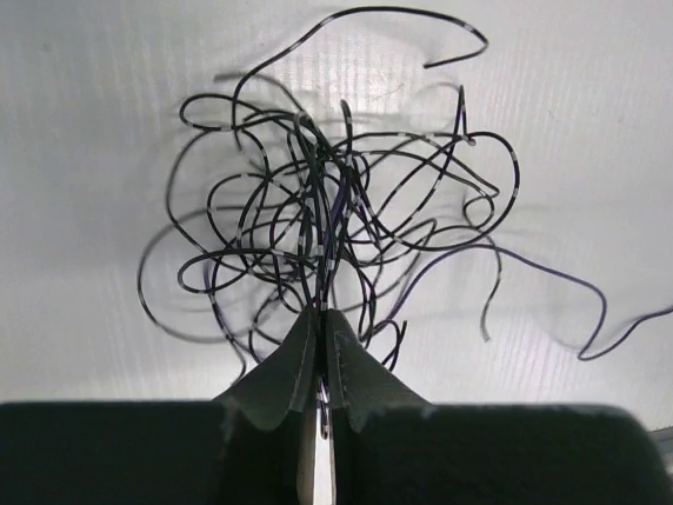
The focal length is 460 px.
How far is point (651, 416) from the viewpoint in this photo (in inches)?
12.31

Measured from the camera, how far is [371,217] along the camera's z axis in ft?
0.640

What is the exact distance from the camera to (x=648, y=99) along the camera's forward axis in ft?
0.711

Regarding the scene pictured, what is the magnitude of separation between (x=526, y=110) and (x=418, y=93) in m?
0.052

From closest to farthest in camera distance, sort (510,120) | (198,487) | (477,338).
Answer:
(198,487), (510,120), (477,338)

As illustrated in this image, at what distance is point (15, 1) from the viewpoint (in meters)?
0.136

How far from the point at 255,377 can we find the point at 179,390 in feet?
0.423

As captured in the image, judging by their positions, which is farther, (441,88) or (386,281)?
(386,281)

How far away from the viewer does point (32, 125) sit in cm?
14.8

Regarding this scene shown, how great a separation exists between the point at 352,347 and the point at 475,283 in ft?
0.444

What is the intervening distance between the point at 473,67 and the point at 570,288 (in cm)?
13.1

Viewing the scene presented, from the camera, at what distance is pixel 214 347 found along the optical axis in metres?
0.196

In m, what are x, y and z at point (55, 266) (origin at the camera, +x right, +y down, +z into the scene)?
(-0.105, 0.005, 0.165)

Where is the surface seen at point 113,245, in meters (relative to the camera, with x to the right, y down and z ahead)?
(-0.084, -0.002, 0.168)

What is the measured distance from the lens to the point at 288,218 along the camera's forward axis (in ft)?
0.596

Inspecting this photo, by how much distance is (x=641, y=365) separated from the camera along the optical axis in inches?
11.35

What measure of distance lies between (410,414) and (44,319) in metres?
0.182

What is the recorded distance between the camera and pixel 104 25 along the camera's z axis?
0.475ft

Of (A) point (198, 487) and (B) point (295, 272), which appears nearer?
(A) point (198, 487)

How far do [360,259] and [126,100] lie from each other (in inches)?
4.27

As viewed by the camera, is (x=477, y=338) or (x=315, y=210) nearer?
(x=315, y=210)

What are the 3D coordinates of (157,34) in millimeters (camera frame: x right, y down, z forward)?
(-59, -71, 150)

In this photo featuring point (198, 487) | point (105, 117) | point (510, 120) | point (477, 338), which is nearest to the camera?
point (198, 487)
